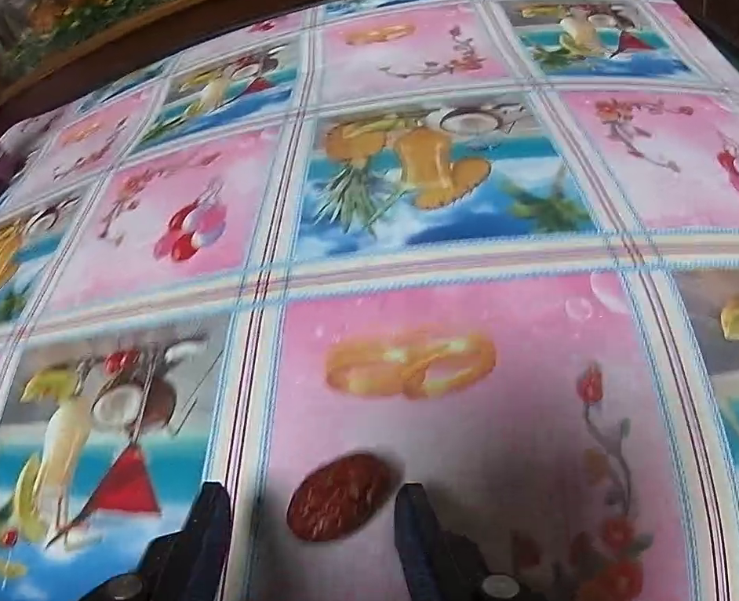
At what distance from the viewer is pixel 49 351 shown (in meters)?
0.187

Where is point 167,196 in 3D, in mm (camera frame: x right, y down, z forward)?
(-109, -60, 245)

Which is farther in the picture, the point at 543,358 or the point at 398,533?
the point at 543,358

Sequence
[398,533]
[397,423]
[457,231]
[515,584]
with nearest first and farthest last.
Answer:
[515,584], [398,533], [397,423], [457,231]

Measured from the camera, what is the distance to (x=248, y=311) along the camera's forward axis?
175mm

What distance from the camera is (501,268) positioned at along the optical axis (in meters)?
0.166

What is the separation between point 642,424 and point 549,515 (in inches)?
1.55

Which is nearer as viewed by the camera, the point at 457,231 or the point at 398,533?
the point at 398,533

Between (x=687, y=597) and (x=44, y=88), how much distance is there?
1431 millimetres

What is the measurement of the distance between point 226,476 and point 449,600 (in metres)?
0.085

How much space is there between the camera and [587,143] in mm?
207

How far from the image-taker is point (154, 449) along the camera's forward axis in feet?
0.470

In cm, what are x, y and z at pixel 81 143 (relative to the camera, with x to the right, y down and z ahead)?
(-24.7, -14.9, 35.8)

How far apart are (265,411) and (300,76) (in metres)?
0.261

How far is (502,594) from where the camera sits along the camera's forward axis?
0.070 metres

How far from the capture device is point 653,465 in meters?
0.111

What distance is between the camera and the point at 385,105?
0.260 metres

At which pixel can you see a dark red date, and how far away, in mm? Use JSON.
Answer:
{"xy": [338, 485], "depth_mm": 124}
